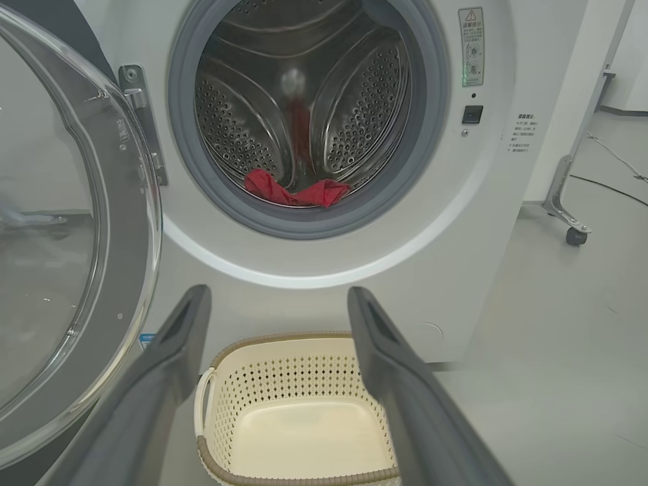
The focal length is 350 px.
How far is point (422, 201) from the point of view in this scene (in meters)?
0.45

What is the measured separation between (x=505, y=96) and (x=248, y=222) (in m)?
0.32

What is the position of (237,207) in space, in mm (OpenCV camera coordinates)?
(-109, -44, 428)

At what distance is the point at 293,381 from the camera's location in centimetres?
53.1

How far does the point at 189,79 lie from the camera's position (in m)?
0.34

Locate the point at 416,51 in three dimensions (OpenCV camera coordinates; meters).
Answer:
(0.094, -0.196, 0.360)

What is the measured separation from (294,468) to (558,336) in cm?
56.6

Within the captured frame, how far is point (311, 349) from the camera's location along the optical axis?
514 millimetres

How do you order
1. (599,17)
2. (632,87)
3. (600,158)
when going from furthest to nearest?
(632,87), (600,158), (599,17)

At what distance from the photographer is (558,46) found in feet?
1.17

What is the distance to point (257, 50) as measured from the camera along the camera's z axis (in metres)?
0.61

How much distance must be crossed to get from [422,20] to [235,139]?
0.45m

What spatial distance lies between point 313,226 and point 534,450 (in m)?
0.44

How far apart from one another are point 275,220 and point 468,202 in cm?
23.8

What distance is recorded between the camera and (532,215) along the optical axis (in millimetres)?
1170

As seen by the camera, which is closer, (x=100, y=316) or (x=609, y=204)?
(x=100, y=316)

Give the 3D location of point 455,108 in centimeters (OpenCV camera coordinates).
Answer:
(14.4, -14.8, 39.4)

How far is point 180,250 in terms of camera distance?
1.408ft

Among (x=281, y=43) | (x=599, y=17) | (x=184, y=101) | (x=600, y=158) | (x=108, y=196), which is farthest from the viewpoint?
(x=600, y=158)

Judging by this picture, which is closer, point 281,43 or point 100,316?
point 100,316

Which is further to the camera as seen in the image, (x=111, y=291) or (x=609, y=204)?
(x=609, y=204)

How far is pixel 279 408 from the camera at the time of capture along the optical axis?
0.53 meters

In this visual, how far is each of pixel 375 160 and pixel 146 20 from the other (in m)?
0.30
